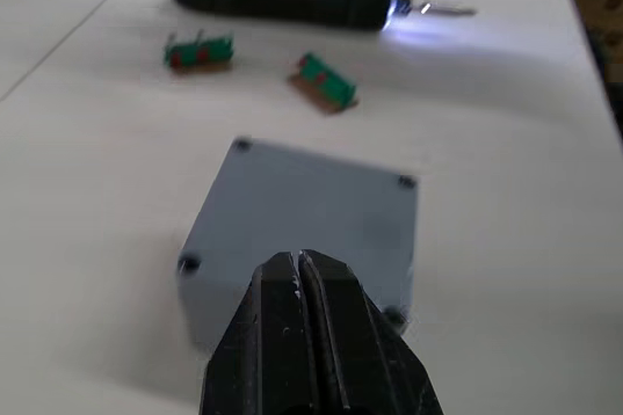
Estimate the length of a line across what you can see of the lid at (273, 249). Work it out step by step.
Actual size ~ 8.0 cm
Opposite edges: (185, 243), (412, 260)
Size in the image = sqrt((412 - 185)**2 + (260 - 243)**2) = 228 px
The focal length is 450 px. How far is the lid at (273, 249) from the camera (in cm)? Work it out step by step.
Depth = focal length * actual size / size in the image = 450 * 8.0 / 228 = 15.8 cm
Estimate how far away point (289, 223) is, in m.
0.164
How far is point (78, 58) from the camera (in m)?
0.307
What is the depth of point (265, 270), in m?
0.080
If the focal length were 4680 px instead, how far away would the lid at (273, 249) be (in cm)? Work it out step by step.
Depth = focal length * actual size / size in the image = 4680 * 8.0 / 228 = 164.2 cm
